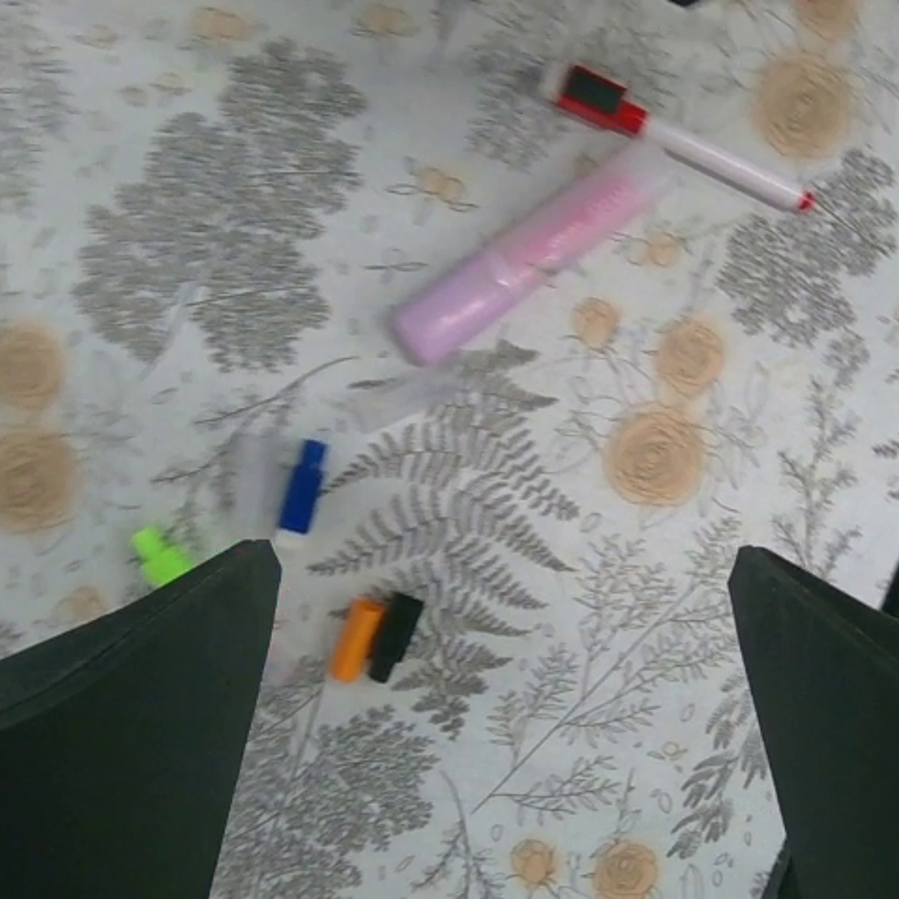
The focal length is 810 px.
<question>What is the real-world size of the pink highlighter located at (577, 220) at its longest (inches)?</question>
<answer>About 4.7 inches</answer>
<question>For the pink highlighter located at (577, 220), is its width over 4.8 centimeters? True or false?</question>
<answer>False</answer>
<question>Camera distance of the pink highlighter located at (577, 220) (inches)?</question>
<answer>About 11.4 inches</answer>
